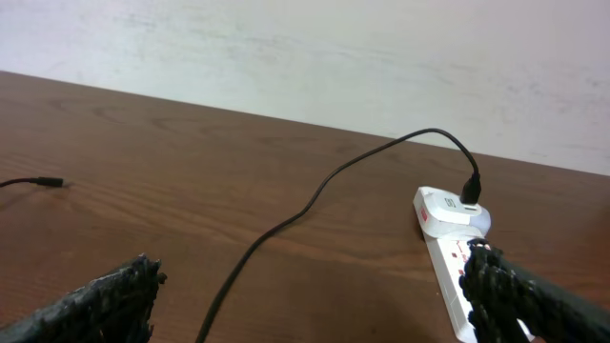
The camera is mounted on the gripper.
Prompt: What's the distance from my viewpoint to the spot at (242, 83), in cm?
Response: The depth is 59.7 cm.

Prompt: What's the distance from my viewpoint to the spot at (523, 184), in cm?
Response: The depth is 49.8 cm.

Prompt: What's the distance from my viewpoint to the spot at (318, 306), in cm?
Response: The depth is 27.4 cm.

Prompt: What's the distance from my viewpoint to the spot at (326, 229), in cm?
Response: The depth is 36.1 cm.

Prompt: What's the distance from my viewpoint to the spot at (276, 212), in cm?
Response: The depth is 37.7 cm.

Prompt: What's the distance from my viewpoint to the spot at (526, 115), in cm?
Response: The depth is 56.4 cm.

